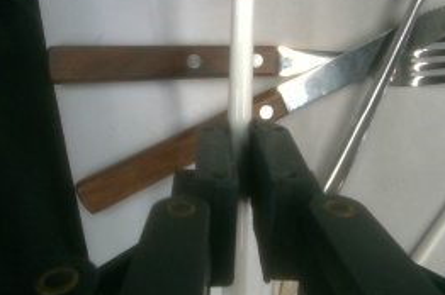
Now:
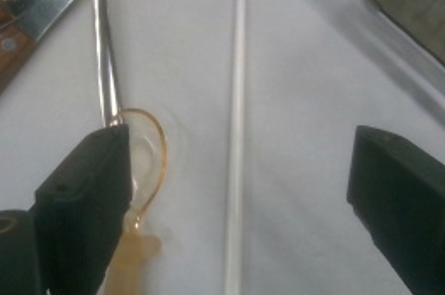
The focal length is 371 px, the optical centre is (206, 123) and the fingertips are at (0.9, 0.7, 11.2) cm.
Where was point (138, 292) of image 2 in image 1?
out of view
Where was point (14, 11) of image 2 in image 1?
[283, 68]
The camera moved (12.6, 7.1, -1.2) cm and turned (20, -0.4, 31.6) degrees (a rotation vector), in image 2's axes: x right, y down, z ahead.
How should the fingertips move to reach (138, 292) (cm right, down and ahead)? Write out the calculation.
Match in image 1: out of view, so can't triangulate
Depth by eye ≈ 14.1 cm
Right of the camera = (x - centre x) * depth / focal length = (138 - 206) * 14.1 / 371 = -2.6 cm
Down from the camera = (y - centre y) * depth / focal length = (292 - 123) * 14.1 / 371 = 6.4 cm
Offset = (right, down, depth) - fingertips = (-2.6, 6.4, 14.1) - (0.9, 0.7, 11.2) = (-3.5, 5.7, 2.9) cm
Would closing now pinch that exact spot? no
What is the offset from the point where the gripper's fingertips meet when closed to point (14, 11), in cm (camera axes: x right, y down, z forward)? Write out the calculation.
Match in image 1: (283, 68)
Lens distortion: small
With the camera's turn undone = (283, 68) rotated by (-20, 0.4, -31.6) degrees = (280, 159)
Disparity in x = 280 - 14 = 266 px
Pixels from centre = 280 - 206 = 74 px
Depth = (focal length * move right - pixels from centre * move ahead) / disparity = (371 * 12.6 - 74 * (-1.2)) / 266 = (4674.6 - (-88.8)) / 266 = 4763.4 / 266 = 17.9 cm
Right of the camera ≈ -9.4 cm
Down from the camera ≈ -5.5 cm
Offset = (right, down, depth) - fingertips = (-9.4, -5.5, 17.9) - (0.9, 0.7, 11.2) = (-10.3, -6.2, 6.7) cm
Would closing now pinch that exact spot? no
